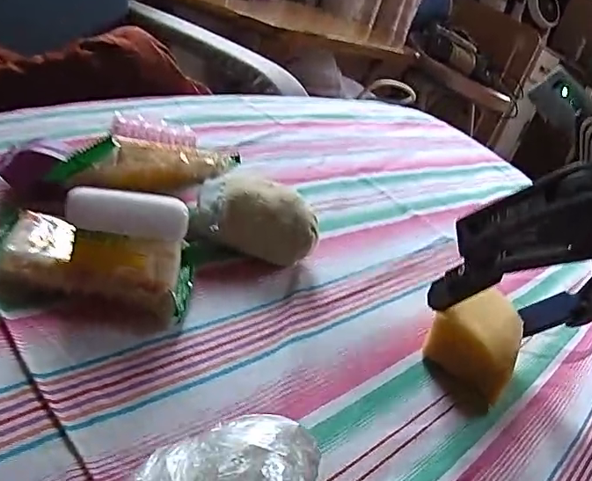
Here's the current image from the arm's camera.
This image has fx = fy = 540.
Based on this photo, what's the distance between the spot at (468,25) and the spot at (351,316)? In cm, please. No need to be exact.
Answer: 214
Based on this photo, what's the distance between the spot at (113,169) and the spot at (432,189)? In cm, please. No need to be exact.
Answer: 37
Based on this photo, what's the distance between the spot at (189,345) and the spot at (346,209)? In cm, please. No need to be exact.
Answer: 23
